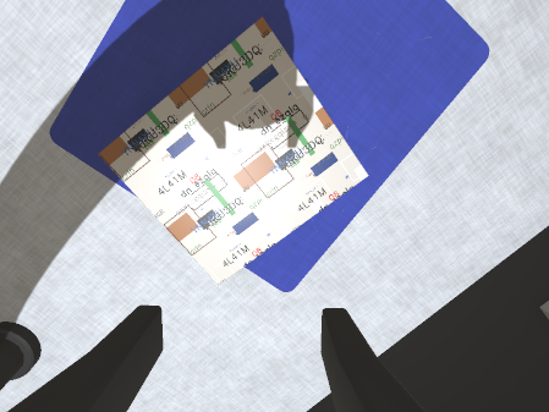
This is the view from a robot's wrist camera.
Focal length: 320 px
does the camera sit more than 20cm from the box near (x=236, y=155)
yes

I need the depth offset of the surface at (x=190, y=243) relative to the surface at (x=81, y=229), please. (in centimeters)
-6.3cm

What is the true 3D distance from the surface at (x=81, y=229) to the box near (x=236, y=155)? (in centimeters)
25.9cm

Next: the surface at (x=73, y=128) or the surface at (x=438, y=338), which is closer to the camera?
the surface at (x=73, y=128)

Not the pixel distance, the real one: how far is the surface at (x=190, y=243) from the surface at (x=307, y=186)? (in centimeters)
15.5cm

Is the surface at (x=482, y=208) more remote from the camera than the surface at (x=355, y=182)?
yes

